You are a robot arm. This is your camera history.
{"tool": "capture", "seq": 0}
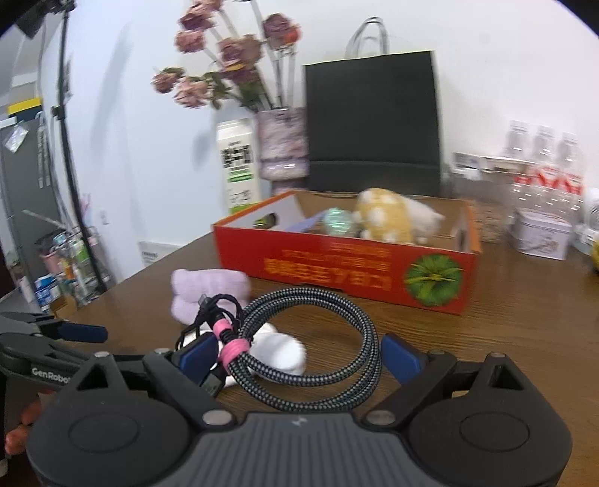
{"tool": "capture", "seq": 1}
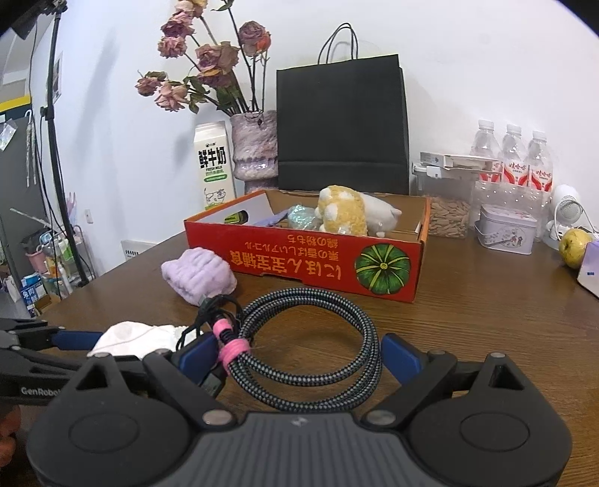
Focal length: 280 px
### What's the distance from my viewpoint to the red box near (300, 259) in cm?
approx. 31.5 centimeters

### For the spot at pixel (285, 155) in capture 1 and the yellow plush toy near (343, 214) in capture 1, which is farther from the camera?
the spot at pixel (285, 155) in capture 1

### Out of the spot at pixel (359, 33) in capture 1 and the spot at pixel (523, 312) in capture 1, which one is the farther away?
the spot at pixel (359, 33) in capture 1

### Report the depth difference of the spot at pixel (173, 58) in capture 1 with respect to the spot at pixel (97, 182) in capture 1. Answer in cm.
approx. -43.4 centimeters

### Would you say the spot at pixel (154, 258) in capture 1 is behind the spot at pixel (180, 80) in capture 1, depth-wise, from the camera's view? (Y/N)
N

